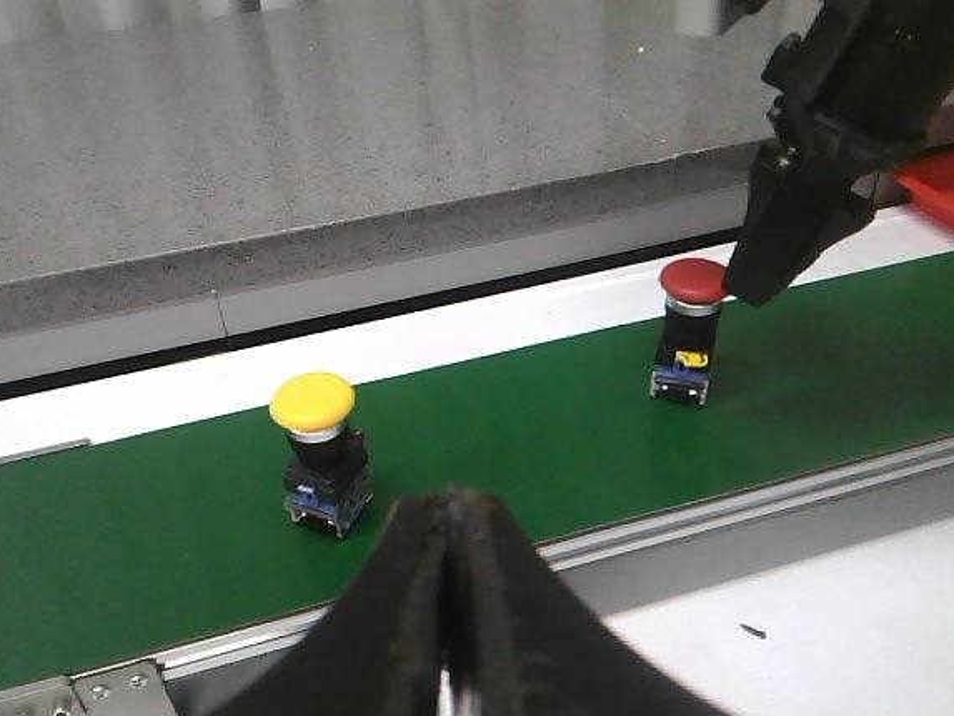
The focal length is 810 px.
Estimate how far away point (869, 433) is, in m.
0.427
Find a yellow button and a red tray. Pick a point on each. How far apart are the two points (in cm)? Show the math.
Yellow button: at (317, 400), depth ≈ 35.9 cm
Red tray: at (931, 175), depth ≈ 75.2 cm
Gap across the image ≈ 53.6 cm
Depth gap = 75.2 - 35.9 = 39.3 cm
Distance = √(gap across the image² + depth gap²) = √(53.6² + 39.3²) = 66.5 cm
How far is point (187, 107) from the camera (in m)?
0.814
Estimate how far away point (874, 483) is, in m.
0.427
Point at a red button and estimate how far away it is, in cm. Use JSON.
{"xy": [691, 282], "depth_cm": 42.2}
